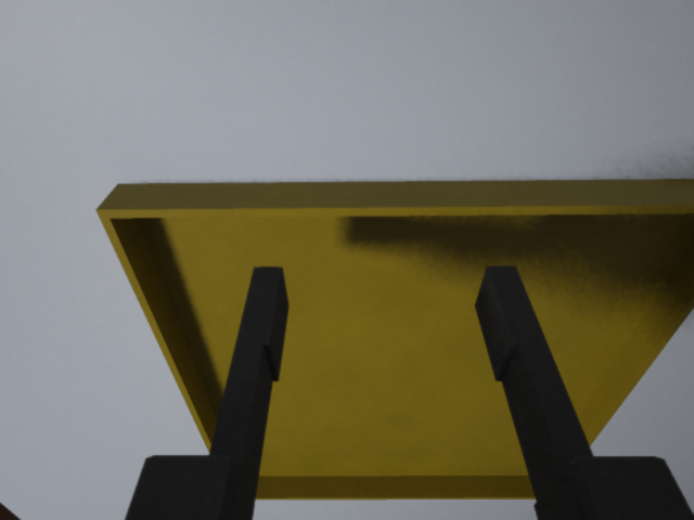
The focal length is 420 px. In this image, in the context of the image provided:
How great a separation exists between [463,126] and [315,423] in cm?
20.0

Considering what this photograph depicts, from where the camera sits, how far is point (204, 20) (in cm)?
12.3

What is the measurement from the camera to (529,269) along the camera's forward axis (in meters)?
0.181

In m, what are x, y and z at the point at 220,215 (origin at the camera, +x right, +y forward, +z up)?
(-0.044, 0.145, 0.016)

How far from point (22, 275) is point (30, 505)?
29.0cm

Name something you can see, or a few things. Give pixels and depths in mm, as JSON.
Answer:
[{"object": "tray", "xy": [406, 314], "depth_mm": 199}]

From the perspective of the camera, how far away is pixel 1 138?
14.6cm

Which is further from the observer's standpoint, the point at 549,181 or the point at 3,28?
the point at 549,181

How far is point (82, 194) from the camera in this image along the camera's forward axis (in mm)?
161

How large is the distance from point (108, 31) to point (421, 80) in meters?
0.096

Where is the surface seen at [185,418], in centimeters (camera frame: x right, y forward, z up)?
(-10.2, 26.5, -10.1)

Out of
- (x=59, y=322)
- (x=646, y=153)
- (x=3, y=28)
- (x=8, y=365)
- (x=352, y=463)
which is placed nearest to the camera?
(x=3, y=28)

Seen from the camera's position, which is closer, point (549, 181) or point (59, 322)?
point (549, 181)

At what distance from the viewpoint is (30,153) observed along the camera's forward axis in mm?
150

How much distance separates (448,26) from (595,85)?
53mm

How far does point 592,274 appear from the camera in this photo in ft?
0.599

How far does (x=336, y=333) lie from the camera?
0.208 metres

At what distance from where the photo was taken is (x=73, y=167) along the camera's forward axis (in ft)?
0.503
